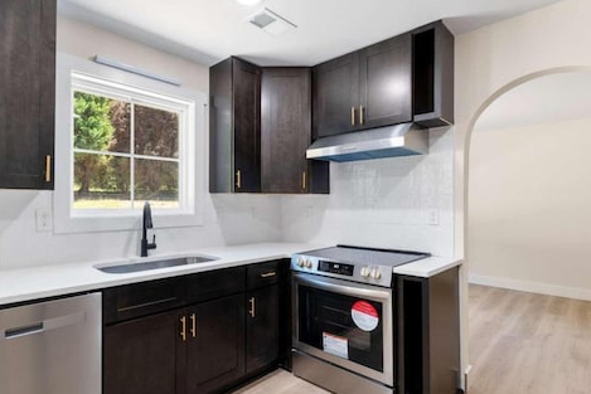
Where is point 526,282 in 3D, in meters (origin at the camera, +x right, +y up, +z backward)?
(3.24, -1.23, -5.30)

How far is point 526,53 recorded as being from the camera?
2.33 meters

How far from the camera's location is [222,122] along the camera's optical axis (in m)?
2.80

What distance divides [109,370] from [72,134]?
146 centimetres

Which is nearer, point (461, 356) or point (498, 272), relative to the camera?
point (461, 356)

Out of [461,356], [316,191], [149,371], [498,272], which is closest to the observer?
[149,371]

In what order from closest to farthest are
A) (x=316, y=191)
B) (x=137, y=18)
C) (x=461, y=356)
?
(x=137, y=18) < (x=461, y=356) < (x=316, y=191)

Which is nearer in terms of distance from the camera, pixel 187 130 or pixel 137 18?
pixel 137 18

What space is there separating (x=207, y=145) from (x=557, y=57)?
2.40 metres

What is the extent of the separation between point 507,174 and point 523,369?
334 cm

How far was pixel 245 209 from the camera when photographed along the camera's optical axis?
127 inches

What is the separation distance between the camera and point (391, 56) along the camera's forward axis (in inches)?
99.2

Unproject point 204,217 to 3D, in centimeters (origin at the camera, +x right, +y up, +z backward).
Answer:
(-78, -17, -284)

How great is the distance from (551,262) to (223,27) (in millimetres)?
5265

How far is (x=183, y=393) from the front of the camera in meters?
1.92

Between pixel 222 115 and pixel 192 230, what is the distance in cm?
99

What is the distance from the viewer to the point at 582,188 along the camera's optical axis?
4.92m

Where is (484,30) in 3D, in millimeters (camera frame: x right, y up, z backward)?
(1235, 1103, -2461)

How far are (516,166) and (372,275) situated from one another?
4268 mm

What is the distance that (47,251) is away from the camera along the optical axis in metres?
1.91

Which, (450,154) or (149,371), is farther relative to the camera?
(450,154)

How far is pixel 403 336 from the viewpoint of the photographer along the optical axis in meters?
2.16

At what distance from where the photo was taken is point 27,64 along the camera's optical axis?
5.17ft
